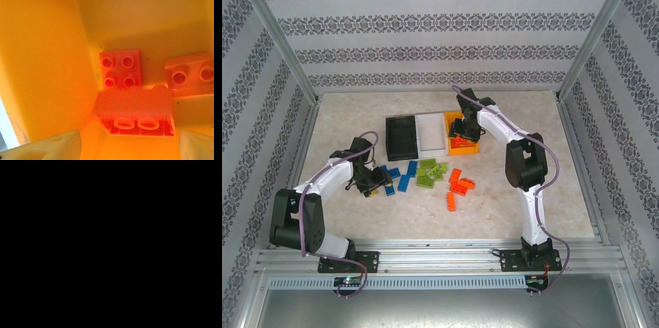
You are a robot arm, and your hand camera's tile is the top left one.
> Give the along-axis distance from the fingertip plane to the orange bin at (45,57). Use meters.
0.022
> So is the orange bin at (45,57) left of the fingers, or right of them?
left
